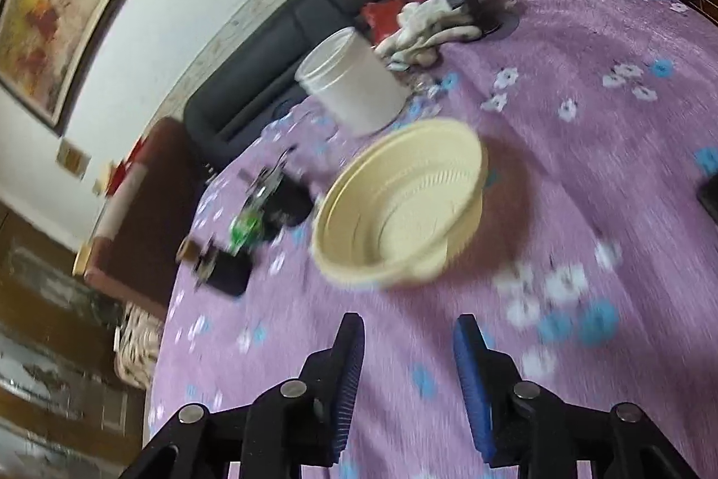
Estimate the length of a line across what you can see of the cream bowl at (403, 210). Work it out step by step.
True span ~ 14.0 cm
Opposite edges: (332, 282), (477, 134)
Span in pixels = sqrt((477 - 332)**2 + (282 - 134)**2) = 207 px
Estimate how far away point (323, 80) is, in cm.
32.9
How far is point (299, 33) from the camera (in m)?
1.157
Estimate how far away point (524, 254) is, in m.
0.221
